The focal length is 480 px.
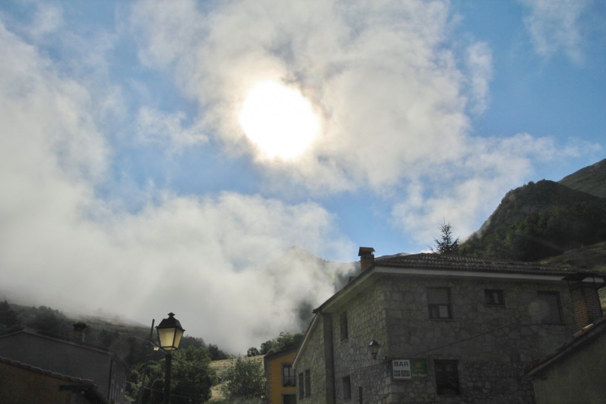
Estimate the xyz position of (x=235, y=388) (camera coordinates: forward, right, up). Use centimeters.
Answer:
(4931, -691, -1905)

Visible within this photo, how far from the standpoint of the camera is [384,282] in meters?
16.2

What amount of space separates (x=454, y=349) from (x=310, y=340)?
10140 mm

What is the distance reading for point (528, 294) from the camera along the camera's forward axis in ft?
56.5

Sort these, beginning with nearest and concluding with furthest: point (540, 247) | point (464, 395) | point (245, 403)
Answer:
point (464, 395)
point (245, 403)
point (540, 247)

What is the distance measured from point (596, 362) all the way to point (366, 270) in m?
7.27

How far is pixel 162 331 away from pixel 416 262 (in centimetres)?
1061

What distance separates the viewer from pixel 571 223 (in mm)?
56625

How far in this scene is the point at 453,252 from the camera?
4834 cm

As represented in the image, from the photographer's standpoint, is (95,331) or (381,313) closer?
(381,313)

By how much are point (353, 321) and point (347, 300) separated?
3.28 feet

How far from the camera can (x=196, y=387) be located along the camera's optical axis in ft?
163

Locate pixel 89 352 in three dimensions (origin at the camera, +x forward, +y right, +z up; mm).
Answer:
(23062, -10210, -7159)

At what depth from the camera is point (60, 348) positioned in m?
22.3

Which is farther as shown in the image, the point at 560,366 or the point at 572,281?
the point at 572,281

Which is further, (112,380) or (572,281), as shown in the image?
(112,380)

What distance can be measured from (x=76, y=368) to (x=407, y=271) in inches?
643

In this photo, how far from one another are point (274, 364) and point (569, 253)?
33831 mm

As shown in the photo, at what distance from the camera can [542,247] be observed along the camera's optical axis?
5678 cm

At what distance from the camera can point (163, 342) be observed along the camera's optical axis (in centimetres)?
845

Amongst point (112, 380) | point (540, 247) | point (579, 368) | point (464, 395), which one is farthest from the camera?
point (540, 247)

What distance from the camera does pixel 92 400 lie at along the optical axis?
17.6 metres

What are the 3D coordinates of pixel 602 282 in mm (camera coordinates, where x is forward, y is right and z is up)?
(17344, 10758, -2878)
